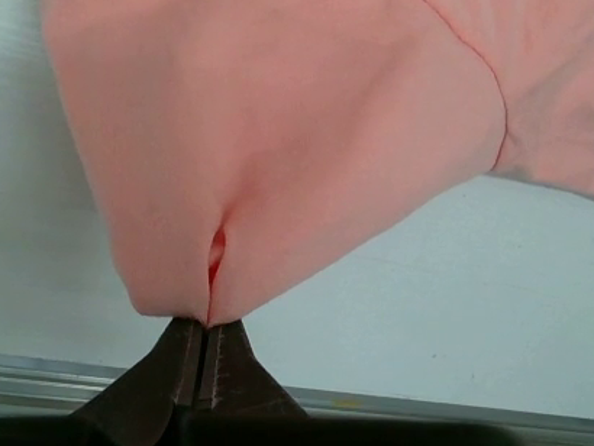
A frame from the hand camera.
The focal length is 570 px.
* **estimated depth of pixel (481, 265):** 33 cm
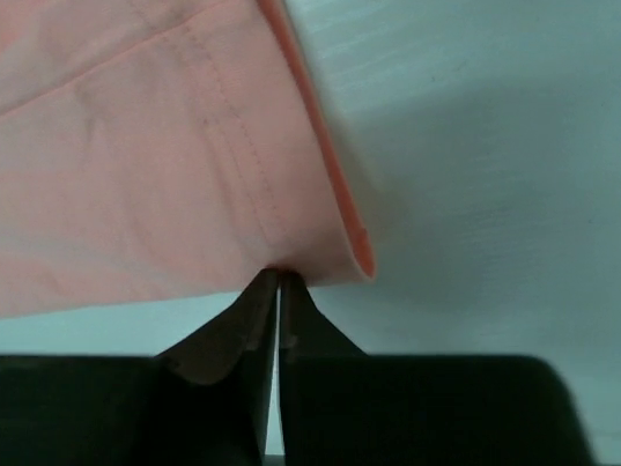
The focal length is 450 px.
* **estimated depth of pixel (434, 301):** 16 cm
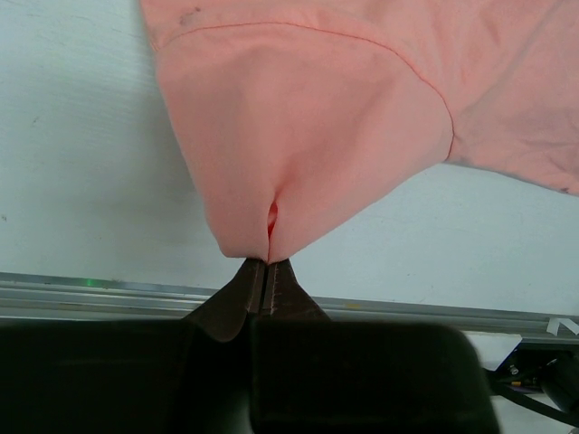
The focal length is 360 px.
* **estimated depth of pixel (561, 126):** 28 cm
